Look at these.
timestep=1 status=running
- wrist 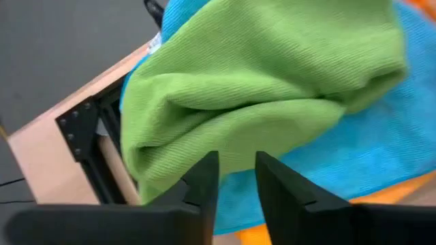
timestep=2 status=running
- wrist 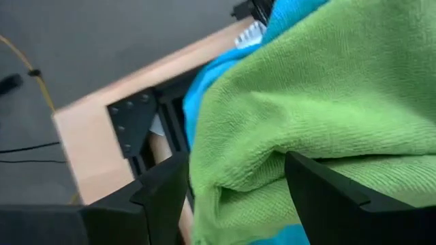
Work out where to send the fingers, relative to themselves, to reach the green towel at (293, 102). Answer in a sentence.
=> Shift 3.5cm right, 2.2cm up and 3.4cm forward.
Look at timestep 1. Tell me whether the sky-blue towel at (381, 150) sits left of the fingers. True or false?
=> false
